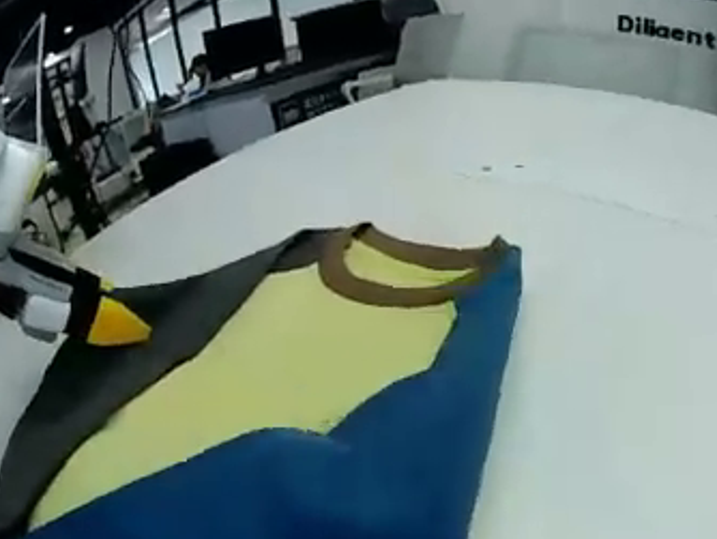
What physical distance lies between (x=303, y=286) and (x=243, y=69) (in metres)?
2.90

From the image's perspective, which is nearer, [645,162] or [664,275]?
[664,275]

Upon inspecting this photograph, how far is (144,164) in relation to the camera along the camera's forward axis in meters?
2.53

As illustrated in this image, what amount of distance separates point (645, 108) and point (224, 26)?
2.67 m

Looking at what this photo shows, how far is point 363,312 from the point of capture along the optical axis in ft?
0.86

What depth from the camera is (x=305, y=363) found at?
0.770 feet

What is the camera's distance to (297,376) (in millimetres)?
228

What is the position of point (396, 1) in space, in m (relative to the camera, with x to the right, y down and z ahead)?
(0.118, -1.559, 2.272)

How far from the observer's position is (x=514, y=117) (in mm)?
625

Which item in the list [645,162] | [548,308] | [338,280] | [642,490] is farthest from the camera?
[645,162]

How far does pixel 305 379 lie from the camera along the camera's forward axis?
0.738ft

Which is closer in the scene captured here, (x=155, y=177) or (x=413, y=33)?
(x=413, y=33)

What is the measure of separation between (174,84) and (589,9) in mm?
4862

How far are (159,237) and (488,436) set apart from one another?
17.52 inches

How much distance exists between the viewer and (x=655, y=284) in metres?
0.23

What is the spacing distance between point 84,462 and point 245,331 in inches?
5.00

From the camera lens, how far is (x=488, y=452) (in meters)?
0.17

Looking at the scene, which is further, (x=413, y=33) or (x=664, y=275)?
(x=413, y=33)

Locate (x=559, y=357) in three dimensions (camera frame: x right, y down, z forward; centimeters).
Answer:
(9.7, 4.1, 20.1)

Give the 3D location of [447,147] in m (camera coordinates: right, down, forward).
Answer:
(0.099, -0.149, 0.522)

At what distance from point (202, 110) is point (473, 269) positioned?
2509 millimetres

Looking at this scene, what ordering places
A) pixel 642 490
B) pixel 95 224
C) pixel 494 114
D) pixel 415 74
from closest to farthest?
pixel 642 490, pixel 494 114, pixel 95 224, pixel 415 74

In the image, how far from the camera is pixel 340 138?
0.66 metres
